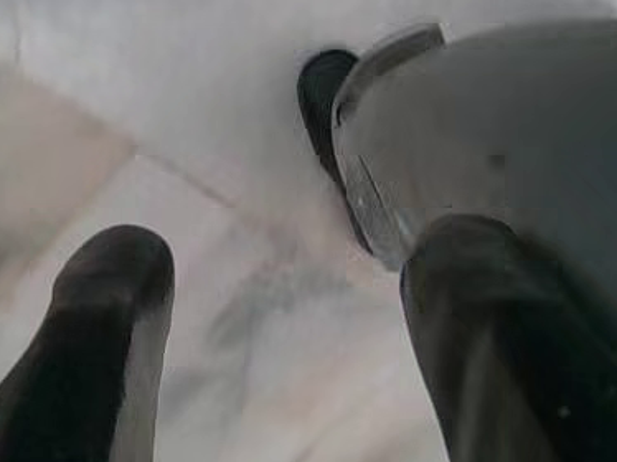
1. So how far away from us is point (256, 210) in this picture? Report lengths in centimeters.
59.5cm.
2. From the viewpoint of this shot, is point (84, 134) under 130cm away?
Yes.
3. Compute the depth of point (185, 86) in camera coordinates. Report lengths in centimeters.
56.2cm.
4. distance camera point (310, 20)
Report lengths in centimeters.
55.6cm.
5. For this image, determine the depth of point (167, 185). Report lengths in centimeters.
58.3cm.
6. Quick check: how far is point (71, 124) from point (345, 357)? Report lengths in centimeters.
33.1cm.
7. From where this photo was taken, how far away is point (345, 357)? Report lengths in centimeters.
63.9cm.
